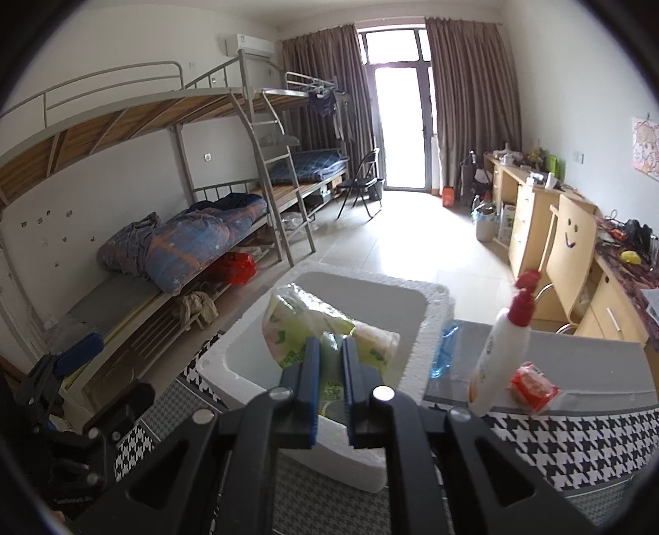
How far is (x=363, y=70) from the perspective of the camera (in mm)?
2576

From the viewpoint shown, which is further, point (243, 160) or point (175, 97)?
point (243, 160)

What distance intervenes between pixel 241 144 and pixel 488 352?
3.320 metres

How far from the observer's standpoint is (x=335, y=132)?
290.6 cm

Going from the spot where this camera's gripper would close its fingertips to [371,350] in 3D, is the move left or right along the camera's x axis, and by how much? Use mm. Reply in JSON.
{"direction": "right", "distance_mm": 21}

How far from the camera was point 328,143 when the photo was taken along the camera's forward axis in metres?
3.398

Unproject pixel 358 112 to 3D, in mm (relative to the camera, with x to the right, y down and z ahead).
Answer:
(401, -2335, 2942)

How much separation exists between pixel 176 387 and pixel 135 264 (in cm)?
141.4

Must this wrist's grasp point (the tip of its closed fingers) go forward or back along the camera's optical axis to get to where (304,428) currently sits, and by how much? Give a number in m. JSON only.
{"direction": "back", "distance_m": 0.064}

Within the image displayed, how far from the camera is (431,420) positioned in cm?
6.5

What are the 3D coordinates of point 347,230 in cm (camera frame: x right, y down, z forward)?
(18.1, -52.3, 260.8)

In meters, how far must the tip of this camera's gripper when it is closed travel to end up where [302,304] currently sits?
0.031

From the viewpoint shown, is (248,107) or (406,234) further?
(406,234)

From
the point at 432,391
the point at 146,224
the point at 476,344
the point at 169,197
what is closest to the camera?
the point at 432,391

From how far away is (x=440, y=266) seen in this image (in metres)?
1.869

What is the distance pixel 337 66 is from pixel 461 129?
6.352 feet

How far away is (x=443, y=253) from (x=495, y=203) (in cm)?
90.0

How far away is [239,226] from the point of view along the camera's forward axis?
1594mm

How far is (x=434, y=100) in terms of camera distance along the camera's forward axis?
2580mm

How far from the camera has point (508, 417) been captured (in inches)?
9.21

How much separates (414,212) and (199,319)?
8.338 ft

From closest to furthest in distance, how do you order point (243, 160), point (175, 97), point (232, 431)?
point (232, 431)
point (175, 97)
point (243, 160)

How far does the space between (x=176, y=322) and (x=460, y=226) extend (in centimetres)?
276.7

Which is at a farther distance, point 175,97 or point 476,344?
point 175,97

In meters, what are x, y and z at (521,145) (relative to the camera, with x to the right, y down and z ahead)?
(2.526, -1.785, 2.243)

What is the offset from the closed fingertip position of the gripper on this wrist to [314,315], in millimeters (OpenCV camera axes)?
(-10, -17, 7)

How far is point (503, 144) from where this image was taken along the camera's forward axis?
2.403 meters
